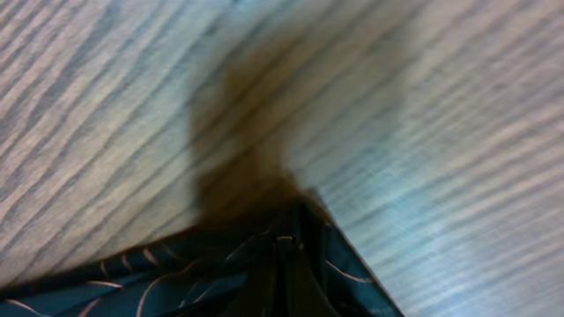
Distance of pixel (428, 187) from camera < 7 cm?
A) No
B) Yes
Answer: A
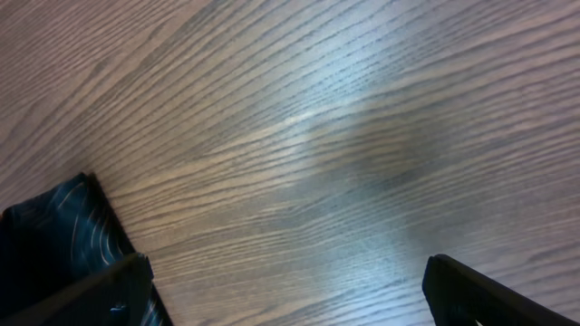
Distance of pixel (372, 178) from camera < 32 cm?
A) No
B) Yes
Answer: B
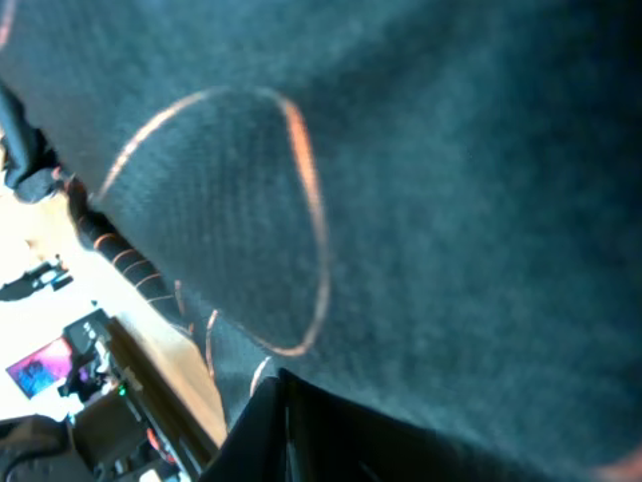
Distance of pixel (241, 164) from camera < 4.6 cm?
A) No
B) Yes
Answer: A
